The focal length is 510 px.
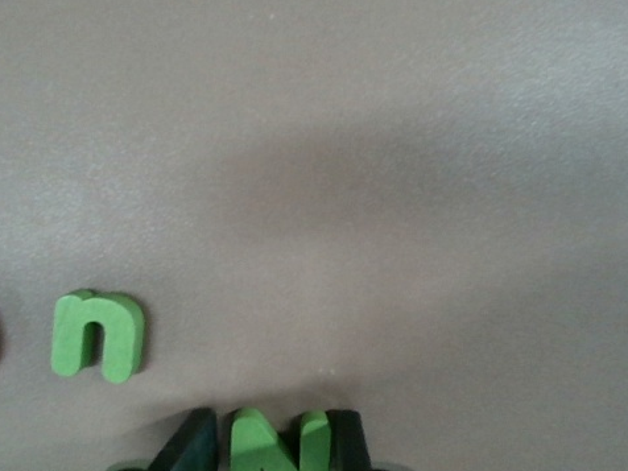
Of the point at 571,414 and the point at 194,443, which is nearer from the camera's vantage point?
the point at 194,443

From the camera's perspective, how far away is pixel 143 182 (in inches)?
5.78

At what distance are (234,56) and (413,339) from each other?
97mm

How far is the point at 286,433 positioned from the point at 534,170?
0.11 meters

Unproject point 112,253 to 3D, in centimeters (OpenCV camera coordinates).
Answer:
(-5.9, 0.5, 14.8)

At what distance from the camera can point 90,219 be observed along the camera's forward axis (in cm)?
14.7

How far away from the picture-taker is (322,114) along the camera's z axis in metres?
0.15

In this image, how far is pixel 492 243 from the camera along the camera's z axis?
0.15 metres

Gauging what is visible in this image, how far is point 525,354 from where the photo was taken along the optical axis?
6.11 inches

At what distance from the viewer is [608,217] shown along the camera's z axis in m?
0.15

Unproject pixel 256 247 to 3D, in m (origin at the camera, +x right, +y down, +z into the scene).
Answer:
(-0.017, 0.004, 0.149)

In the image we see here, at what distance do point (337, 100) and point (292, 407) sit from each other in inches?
3.60

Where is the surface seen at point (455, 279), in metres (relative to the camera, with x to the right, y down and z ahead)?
(0.042, 0.013, 0.153)

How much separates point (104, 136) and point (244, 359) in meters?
0.08

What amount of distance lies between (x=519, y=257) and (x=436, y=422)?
0.06 m

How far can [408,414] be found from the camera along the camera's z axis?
0.15m

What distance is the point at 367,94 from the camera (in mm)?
148

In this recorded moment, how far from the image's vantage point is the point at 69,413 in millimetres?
151

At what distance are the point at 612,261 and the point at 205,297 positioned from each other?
12.3 centimetres
